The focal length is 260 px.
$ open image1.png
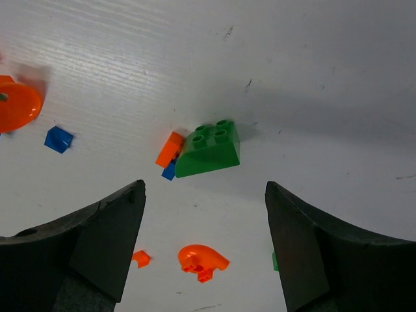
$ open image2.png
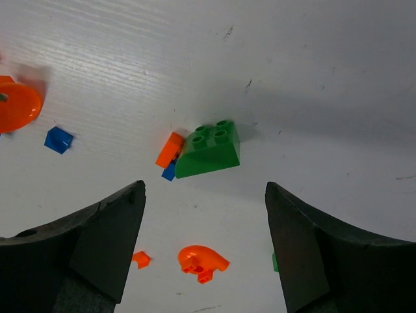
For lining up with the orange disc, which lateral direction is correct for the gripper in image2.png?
left
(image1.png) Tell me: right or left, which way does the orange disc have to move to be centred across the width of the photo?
right
